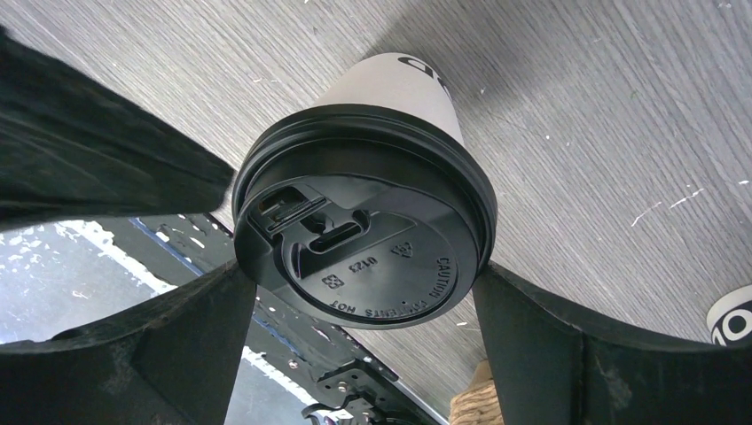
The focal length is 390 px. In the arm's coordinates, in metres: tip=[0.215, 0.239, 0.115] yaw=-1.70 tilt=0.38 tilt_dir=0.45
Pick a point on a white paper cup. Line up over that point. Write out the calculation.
White paper cup: at (729, 313)
Spot straight below the gripper: (363, 263)
Gap right in the picture ≈ 0.207 m
Gap up in the picture ≈ -0.079 m
Picture right, in the arm's axes = (cos(yaw), sin(yaw)) = (cos(-1.70), sin(-1.70)) = (-0.129, -0.992)
Picture up, in the arm's axes = (-sin(yaw), cos(yaw)) = (0.992, -0.129)
Move = gap right × picture right + gap up × picture up = 0.207 × (-0.129, -0.992) + (-0.079) × (0.992, -0.129) = (-0.105, -0.195) m
New position = tip + move = (0.215, 0.239) + (-0.105, -0.195) = (0.110, 0.044) m
Length of the move = √((-0.105)² + (-0.195)²) = 0.221 m
Lined up to begin with (within 0.02 m)? 0.221 ≥ 0.02, so no
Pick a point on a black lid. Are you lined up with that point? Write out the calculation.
Black lid: at (364, 201)
Spot straight below the gripper: (363, 263)
Gap right in the picture ≈ 0.006 m
Gap up in the picture ≈ 0.043 m
Picture right, in the arm's axes = (cos(yaw), sin(yaw)) = (cos(-1.70), sin(-1.70)) = (-0.129, -0.992)
Picture up, in the arm's axes = (-sin(yaw), cos(yaw)) = (0.992, -0.129)
Move = gap right × picture right + gap up × picture up = 0.006 × (-0.129, -0.992) + 0.043 × (0.992, -0.129) = (0.042, -0.011) m
New position = tip + move = (0.215, 0.239) + (0.042, -0.011) = (0.257, 0.228) m
Length of the move = √(0.042² + (-0.011)²) = 0.043 m
Lined up (within 0.02 m)? 0.043 ≥ 0.02, so no
